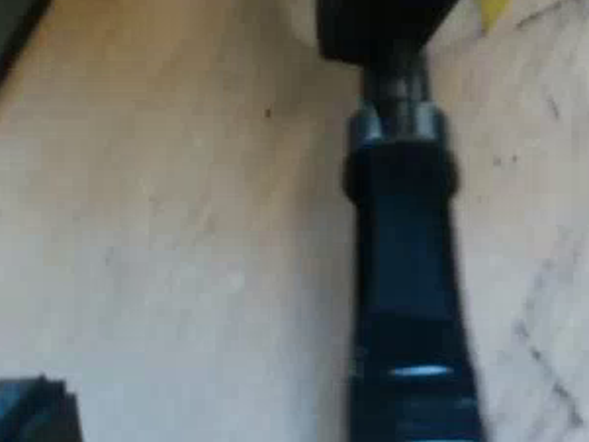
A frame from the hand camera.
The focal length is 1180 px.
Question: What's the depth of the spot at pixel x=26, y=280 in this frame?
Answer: 32.9 centimeters

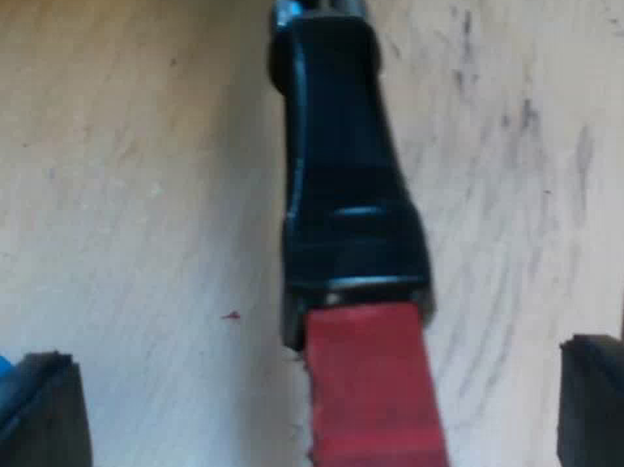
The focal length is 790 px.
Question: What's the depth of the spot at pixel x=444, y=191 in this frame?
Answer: 28.2 centimeters

